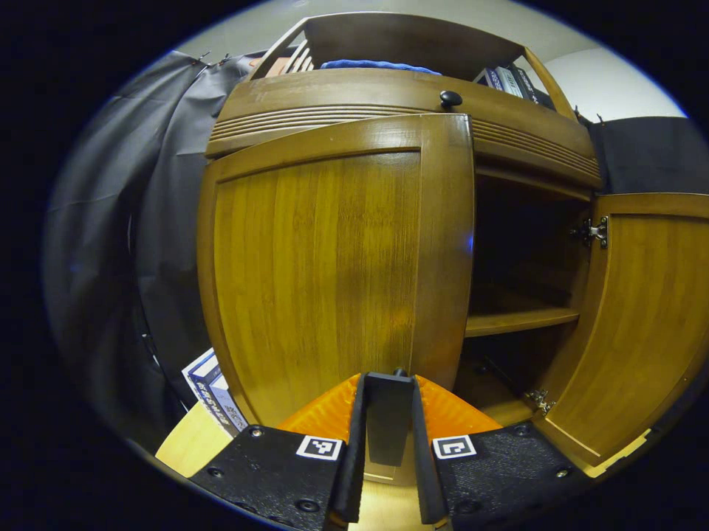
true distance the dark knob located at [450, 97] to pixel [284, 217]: 21.8 cm
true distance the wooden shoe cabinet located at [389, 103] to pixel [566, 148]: 23.9 cm
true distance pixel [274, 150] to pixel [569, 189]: 34.1 cm
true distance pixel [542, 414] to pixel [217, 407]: 59.8 cm
